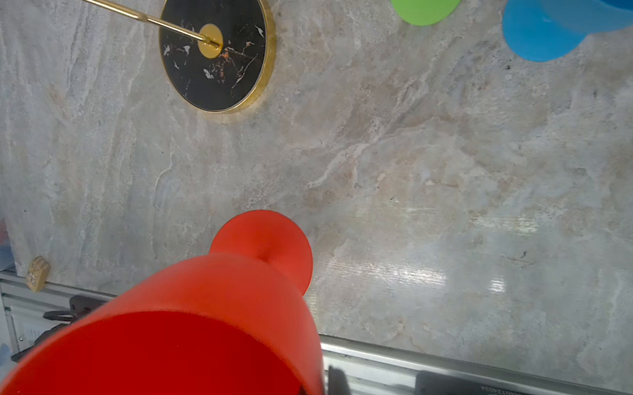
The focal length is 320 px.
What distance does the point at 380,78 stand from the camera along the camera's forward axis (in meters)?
0.36

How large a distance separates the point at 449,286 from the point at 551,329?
4.42 inches

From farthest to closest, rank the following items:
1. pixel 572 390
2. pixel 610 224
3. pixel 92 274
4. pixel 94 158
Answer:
pixel 92 274 → pixel 94 158 → pixel 572 390 → pixel 610 224

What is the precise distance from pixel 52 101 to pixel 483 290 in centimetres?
67.7

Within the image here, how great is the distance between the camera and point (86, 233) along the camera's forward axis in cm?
55.6

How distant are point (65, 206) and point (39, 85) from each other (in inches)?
7.29

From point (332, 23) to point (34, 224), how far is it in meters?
0.62

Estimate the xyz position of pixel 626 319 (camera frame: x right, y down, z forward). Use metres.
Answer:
(0.317, 0.116, 0.319)

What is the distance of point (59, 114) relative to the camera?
1.723ft

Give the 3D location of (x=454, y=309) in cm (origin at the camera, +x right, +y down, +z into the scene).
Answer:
(16.3, 12.5, 37.5)

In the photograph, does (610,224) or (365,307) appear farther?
(365,307)

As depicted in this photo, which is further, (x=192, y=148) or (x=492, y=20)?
(x=192, y=148)

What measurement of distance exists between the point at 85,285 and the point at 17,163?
0.23 meters

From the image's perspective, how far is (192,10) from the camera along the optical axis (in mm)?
393

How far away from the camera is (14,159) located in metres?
0.58

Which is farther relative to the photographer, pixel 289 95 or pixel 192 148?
pixel 192 148

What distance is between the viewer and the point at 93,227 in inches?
21.52

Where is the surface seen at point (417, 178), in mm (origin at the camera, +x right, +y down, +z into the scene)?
(114, -20, 362)

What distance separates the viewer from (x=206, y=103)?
16.15 inches

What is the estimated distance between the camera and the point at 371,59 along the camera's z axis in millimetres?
355

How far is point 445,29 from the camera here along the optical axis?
0.33 metres

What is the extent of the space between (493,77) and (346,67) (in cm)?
15.2

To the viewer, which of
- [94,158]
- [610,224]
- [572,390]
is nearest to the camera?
[610,224]
